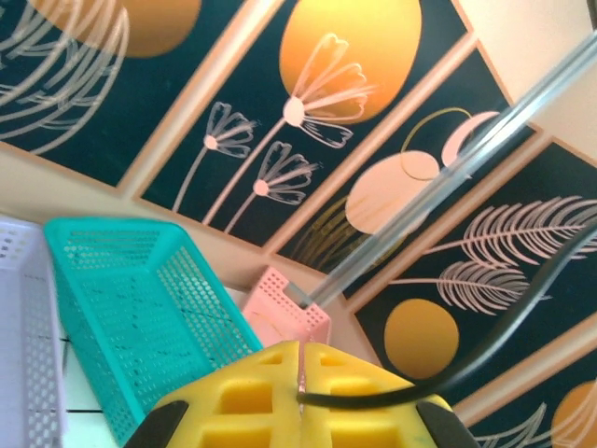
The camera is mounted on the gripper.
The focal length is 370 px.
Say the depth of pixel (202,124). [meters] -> Somewhere near 0.630 meters.
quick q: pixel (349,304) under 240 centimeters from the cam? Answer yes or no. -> yes
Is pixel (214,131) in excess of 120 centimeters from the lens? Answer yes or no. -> no
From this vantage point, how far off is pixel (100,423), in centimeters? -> It's 47.0 centimeters away.
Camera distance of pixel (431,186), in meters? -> Somewhere near 0.921 meters.
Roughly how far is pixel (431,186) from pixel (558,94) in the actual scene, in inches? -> About 12.9 inches apart.
